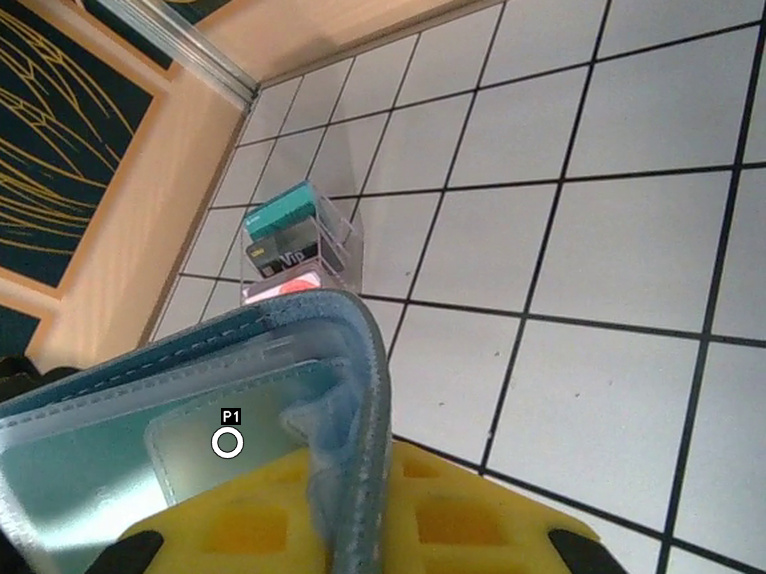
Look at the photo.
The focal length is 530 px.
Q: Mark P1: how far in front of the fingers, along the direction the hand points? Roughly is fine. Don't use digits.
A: three centimetres
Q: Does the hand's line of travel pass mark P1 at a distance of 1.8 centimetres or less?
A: no
